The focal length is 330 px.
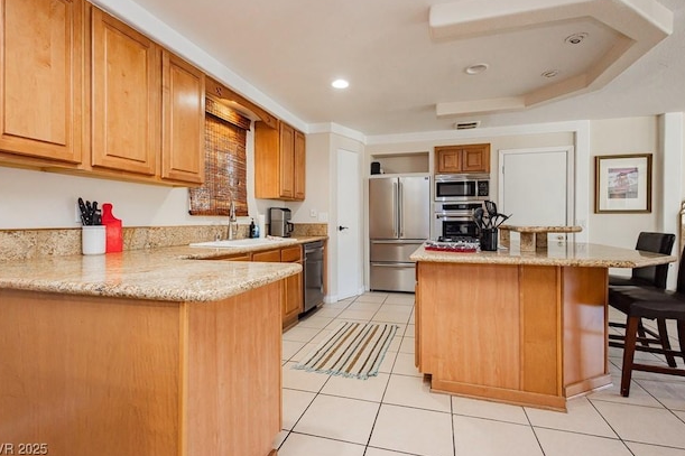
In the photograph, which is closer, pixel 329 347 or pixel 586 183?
pixel 329 347

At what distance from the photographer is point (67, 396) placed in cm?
107

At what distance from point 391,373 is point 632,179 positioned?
4094mm

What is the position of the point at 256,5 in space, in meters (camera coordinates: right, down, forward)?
(-0.52, -1.34, 1.98)

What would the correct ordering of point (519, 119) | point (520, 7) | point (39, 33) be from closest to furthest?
point (39, 33), point (520, 7), point (519, 119)

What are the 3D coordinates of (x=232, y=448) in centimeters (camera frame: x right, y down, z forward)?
(-39, 78, 119)

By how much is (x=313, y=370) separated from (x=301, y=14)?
7.90ft

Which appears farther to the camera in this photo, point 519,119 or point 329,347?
point 519,119

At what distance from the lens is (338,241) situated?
4.55 m

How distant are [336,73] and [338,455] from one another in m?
2.76

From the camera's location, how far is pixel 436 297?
2106 mm

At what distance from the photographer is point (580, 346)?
6.61ft

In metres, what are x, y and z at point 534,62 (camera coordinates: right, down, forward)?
(1.55, -1.34, 2.68)

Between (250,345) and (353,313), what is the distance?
277 centimetres

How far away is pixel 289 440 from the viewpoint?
1.66 meters

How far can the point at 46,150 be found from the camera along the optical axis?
1538 mm

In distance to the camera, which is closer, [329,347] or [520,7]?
[520,7]

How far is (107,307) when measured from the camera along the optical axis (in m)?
1.03

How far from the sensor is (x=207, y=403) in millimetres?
1067

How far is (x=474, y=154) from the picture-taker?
467 centimetres

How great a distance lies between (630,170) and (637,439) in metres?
3.77

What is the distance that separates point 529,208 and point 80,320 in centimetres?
487

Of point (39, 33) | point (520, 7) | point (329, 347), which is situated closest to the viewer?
point (39, 33)
